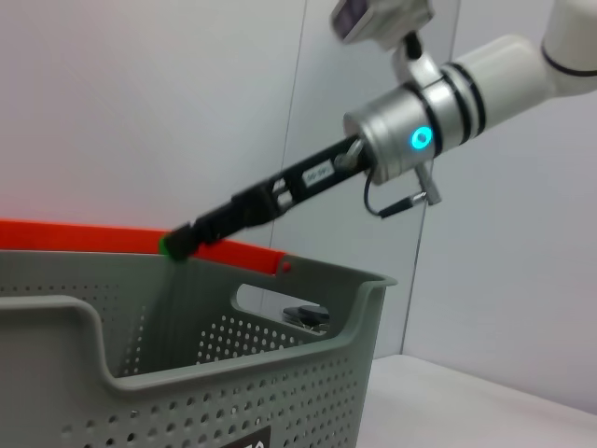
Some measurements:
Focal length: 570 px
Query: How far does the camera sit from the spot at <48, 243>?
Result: 47.0 centimetres.
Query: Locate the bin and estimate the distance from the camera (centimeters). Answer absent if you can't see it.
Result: <56, 322>, 21.1 centimetres
